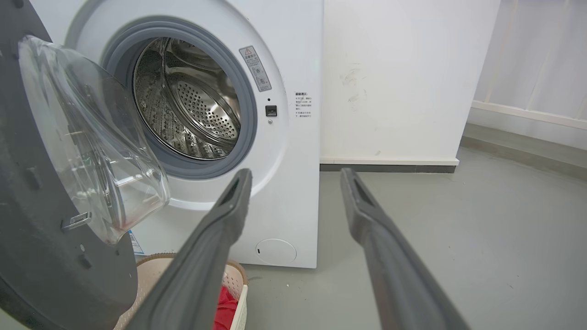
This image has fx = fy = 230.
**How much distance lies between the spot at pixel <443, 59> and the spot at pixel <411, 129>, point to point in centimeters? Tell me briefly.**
~30cm

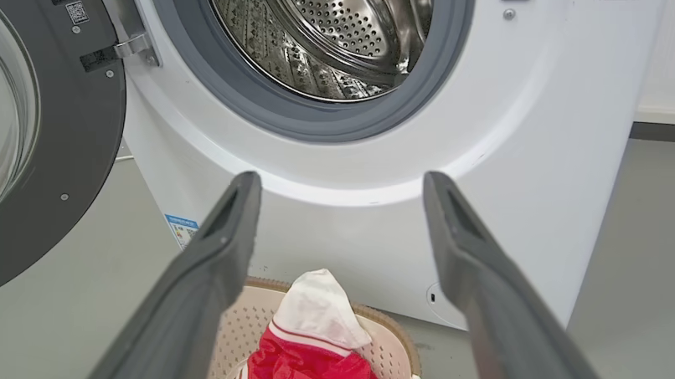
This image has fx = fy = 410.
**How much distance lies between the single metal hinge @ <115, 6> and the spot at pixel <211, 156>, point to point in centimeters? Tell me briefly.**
~21cm

